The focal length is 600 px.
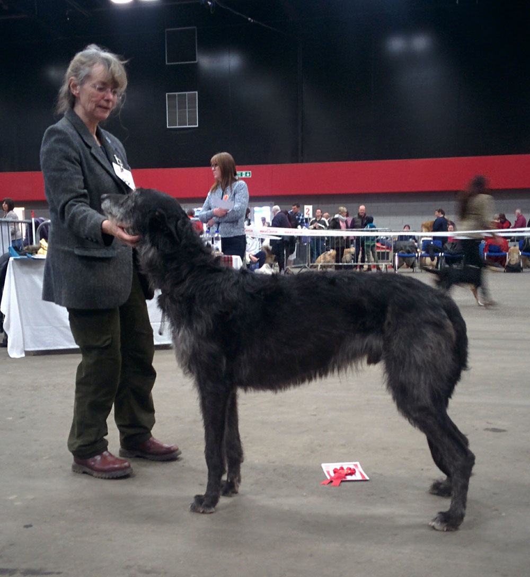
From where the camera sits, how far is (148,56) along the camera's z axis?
19.8 meters

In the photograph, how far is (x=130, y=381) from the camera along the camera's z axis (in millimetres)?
2982

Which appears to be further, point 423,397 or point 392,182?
point 392,182

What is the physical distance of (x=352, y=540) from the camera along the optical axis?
6.94ft

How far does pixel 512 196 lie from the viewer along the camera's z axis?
61.1 feet

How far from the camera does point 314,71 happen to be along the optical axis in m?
18.7

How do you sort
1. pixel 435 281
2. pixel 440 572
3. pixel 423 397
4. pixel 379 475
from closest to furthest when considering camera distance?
1. pixel 440 572
2. pixel 423 397
3. pixel 379 475
4. pixel 435 281

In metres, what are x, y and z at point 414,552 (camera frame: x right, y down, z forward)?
(0.50, 0.89, 2.02)

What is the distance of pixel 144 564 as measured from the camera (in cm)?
195

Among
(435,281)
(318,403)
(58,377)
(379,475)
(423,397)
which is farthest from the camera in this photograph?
(435,281)

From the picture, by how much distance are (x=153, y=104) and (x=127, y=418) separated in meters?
18.5

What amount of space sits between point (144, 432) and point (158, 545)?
38.5 inches

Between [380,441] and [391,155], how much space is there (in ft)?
54.5

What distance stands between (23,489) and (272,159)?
17565 millimetres

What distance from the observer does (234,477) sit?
2.57 m

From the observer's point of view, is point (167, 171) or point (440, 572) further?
point (167, 171)

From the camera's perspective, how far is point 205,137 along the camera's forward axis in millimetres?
19750

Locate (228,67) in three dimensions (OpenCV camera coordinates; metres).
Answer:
(-1.19, -7.15, 19.36)

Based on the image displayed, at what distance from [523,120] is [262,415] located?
1712 cm

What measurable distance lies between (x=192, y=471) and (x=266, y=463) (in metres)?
0.35

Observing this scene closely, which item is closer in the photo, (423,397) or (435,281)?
(423,397)

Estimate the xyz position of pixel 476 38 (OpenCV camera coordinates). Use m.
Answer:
(6.27, -7.39, 17.72)

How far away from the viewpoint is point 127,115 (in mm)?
20172
